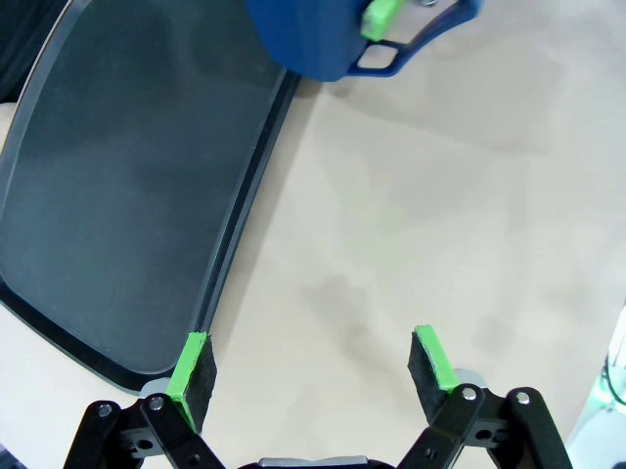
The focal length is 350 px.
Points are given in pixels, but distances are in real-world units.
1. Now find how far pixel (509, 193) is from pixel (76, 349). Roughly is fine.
34 cm
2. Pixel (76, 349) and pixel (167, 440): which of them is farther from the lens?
Pixel (76, 349)
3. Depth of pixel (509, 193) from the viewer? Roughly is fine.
22 cm
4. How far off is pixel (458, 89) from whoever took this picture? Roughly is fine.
22 cm
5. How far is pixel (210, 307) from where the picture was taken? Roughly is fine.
22 cm
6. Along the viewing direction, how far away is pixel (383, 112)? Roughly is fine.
22 cm
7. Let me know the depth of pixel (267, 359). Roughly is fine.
23 cm
